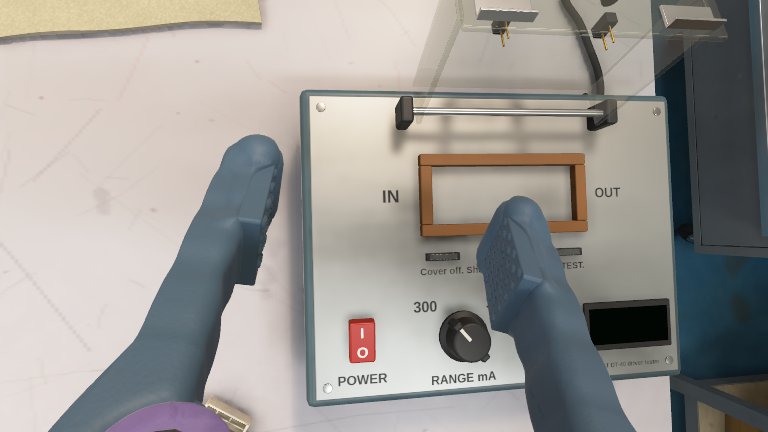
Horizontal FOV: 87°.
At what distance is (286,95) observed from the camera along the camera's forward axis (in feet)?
1.046

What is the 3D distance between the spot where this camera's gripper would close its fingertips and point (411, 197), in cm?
12.4

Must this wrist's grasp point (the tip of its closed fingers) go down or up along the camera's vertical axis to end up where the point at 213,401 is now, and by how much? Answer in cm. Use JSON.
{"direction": "down", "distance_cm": 14.0}

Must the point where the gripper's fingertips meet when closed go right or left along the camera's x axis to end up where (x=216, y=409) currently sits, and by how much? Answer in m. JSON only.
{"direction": "left", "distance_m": 0.122}

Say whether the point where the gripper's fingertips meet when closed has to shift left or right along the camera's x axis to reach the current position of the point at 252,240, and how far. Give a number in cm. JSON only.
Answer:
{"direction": "left", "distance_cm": 3.3}

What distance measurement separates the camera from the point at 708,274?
1.224 meters

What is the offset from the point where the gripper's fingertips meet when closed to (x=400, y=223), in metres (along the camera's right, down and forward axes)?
(0.009, 0.008, 0.121)

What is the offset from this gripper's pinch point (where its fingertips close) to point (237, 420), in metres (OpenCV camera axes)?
(-0.107, 0.152, 0.159)

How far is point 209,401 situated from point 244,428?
32mm

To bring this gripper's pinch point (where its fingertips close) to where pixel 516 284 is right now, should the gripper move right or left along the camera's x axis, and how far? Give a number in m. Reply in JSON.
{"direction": "right", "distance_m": 0.034}

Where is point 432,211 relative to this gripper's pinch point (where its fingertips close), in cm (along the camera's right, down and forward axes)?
(2.9, 0.0, 11.7)

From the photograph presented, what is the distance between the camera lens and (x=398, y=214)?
257mm

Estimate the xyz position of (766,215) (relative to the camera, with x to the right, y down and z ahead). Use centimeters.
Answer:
(81.8, -0.1, 86.7)

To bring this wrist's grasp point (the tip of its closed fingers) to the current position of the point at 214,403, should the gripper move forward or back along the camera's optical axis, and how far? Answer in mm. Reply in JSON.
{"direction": "forward", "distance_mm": 161}

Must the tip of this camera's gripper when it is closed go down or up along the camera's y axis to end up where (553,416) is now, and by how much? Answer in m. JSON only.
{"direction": "down", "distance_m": 0.044}

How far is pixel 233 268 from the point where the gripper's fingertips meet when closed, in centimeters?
5.8

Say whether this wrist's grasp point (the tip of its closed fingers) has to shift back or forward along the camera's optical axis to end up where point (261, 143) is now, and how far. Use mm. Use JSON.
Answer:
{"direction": "back", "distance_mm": 20}

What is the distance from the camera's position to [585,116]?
0.259 m
